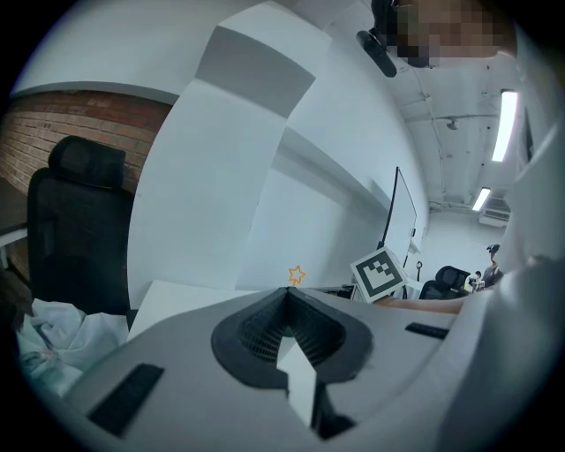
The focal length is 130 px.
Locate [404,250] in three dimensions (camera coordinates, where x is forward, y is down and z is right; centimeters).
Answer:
(118.6, 30.0, 136.7)

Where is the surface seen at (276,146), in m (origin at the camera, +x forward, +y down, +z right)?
(0.470, -0.301, -0.028)

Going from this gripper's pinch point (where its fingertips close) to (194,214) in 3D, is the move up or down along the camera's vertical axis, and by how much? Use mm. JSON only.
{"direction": "up", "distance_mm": 82}

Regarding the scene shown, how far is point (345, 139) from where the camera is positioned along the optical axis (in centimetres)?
67.4

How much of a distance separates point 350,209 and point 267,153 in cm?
85.9

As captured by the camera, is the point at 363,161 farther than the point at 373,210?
No

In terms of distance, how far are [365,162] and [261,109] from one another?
2.480 feet

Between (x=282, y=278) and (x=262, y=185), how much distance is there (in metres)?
0.61

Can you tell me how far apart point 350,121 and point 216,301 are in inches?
45.72

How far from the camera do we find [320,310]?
67mm

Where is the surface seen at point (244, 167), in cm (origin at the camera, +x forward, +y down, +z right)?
(42.9, -19.6, -13.7)

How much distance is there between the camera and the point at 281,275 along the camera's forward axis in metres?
0.81

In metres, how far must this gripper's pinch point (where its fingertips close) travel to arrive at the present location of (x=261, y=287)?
0.74

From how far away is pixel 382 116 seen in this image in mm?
894

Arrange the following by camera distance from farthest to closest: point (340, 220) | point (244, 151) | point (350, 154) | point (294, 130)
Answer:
point (340, 220) → point (350, 154) → point (294, 130) → point (244, 151)

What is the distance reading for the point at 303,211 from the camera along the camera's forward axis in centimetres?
80.4

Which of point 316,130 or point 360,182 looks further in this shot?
point 360,182

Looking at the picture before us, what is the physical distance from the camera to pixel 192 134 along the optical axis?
0.33 meters

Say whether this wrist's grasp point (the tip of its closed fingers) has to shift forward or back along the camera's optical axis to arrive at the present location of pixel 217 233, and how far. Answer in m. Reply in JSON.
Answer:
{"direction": "forward", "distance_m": 0.314}

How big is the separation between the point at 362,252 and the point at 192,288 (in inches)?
56.34

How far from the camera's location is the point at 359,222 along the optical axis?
3.720 feet

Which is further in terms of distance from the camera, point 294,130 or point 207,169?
point 294,130

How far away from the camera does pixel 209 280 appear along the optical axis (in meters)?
0.43

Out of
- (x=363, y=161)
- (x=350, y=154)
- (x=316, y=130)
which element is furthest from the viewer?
(x=363, y=161)

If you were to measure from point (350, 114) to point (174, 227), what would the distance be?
1114 millimetres

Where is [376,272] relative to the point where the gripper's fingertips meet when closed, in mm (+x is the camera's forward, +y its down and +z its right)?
(53, 17, 125)

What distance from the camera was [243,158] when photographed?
42.1 centimetres
